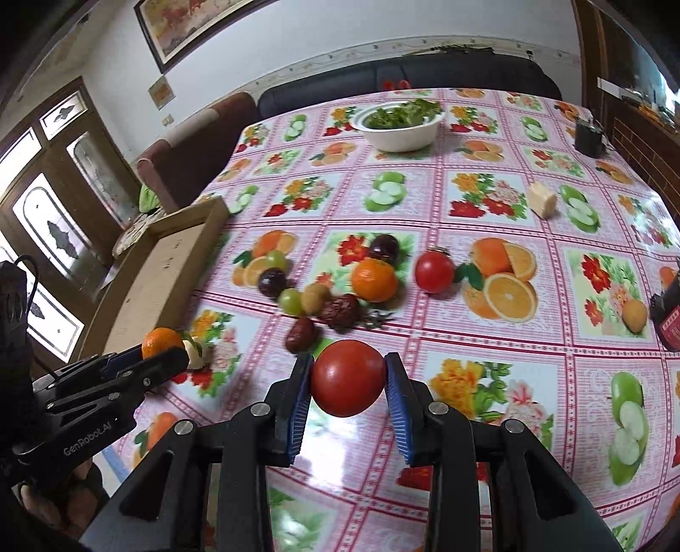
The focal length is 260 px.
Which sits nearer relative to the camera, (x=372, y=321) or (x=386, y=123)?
(x=372, y=321)

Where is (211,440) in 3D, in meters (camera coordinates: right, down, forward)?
(-0.040, 0.044, 0.061)

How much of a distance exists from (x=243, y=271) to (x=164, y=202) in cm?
136.3

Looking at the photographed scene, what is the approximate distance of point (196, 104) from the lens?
5.084 ft

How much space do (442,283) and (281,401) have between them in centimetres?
14.9

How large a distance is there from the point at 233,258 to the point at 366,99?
17.31 inches

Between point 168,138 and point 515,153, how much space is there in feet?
5.076

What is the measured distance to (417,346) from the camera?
18.0cm

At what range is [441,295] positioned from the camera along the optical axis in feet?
0.657

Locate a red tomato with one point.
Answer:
[347,378]

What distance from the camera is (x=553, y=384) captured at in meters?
0.129

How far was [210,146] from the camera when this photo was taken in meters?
1.255

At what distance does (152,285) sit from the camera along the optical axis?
32.1 cm

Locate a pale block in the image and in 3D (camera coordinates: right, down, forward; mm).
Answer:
(542, 202), at (201, -93, 202)

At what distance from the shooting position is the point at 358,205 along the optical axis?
0.301 metres

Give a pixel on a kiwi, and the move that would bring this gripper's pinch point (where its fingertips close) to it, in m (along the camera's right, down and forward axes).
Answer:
(317, 297), offset (-0.024, -0.032, 0.076)

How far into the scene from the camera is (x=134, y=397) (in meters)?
0.107

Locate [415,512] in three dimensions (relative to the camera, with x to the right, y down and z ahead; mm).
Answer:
(39, 126, 107)

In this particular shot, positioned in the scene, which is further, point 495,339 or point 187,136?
point 187,136

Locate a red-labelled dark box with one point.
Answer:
[670,323]

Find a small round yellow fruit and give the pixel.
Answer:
(634, 315)

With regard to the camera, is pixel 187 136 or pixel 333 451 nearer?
pixel 333 451
